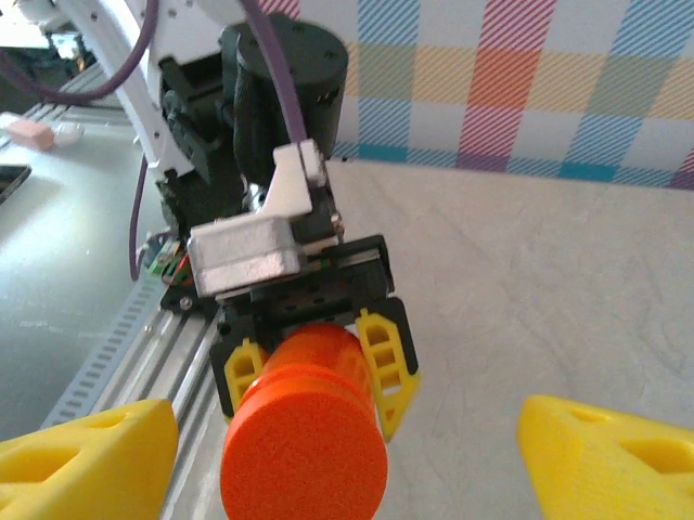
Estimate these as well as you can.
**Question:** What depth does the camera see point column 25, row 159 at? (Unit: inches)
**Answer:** I'd estimate 29.1 inches.

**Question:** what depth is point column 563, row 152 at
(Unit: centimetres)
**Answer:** About 70.0 centimetres from the camera.

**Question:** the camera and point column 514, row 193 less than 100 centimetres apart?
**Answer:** Yes

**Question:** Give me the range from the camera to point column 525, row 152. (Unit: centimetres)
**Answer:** Somewhere near 71.3 centimetres.

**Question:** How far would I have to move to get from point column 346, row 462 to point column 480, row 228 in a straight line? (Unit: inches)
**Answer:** It comes to 20.3 inches.

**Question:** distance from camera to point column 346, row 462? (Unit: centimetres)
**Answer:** It's roughly 12.3 centimetres from the lens.

